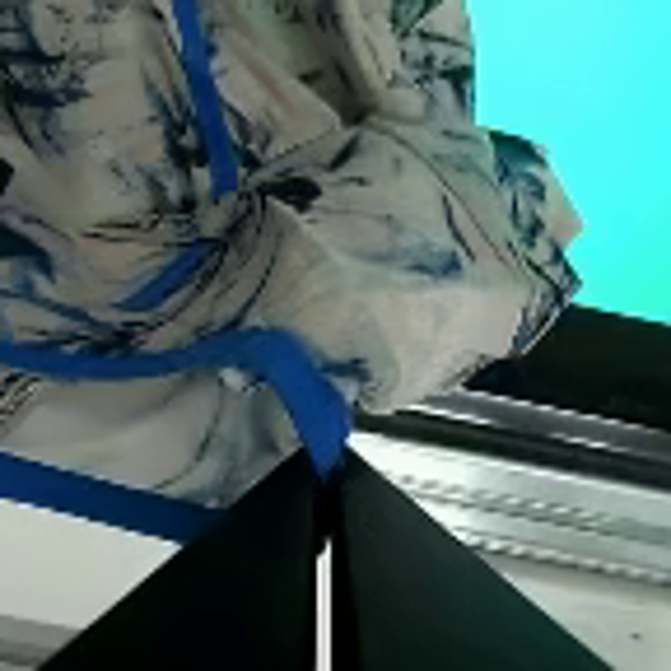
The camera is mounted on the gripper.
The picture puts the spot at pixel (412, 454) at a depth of 15.8 in.
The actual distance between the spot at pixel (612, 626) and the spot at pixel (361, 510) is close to 12.6 in.
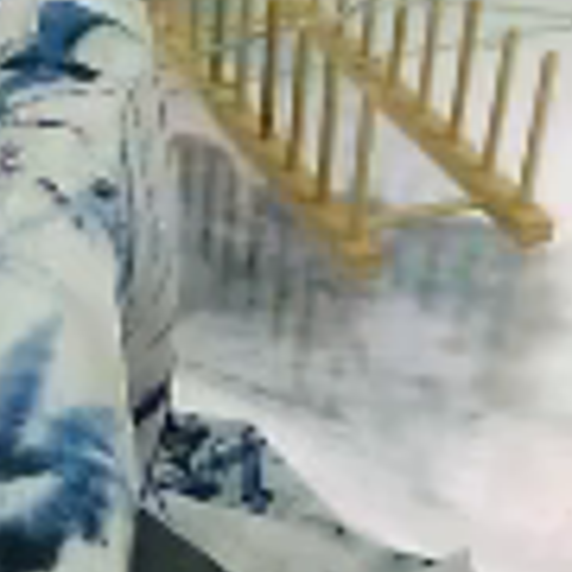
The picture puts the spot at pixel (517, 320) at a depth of 30.7 in.
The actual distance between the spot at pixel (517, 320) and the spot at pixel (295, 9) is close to 13.7 in.
